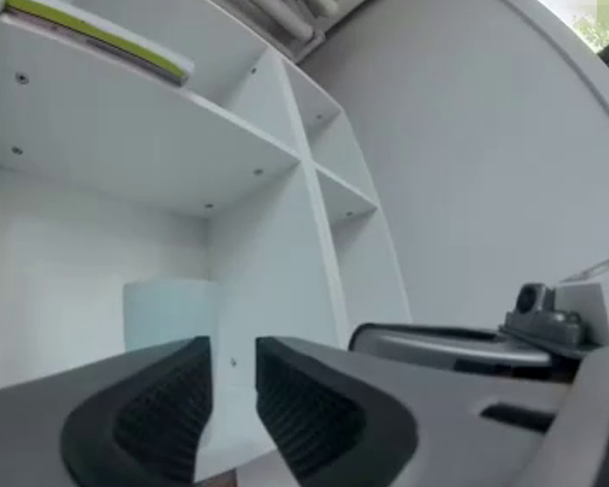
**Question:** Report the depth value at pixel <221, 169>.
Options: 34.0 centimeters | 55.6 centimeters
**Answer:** 34.0 centimeters

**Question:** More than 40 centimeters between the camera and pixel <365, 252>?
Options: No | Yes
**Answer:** Yes

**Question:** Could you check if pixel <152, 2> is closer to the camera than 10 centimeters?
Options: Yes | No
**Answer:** No

